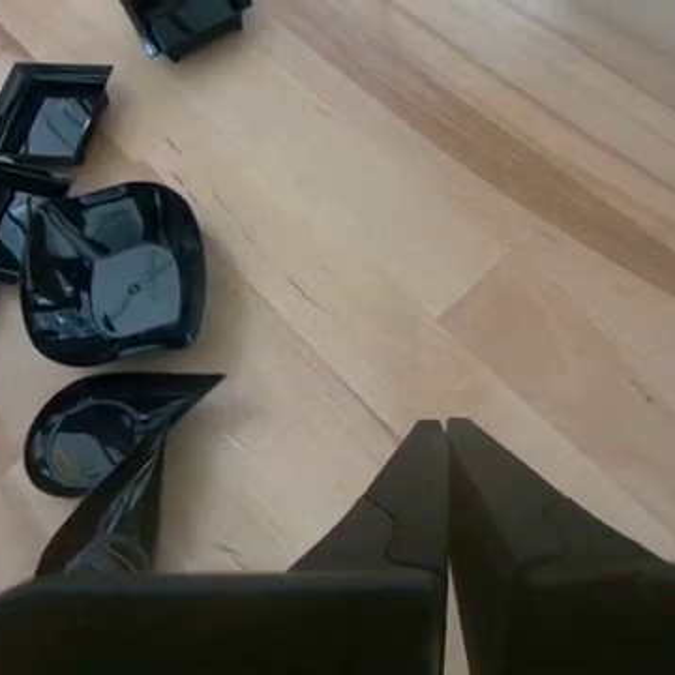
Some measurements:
The black dish located at (115, 250) vs the square plate located at (51, 102): smaller in real life is the square plate.
Toward the black dish located at (115, 250), the square plate located at (51, 102) must move in the image in this vertical direction: down.
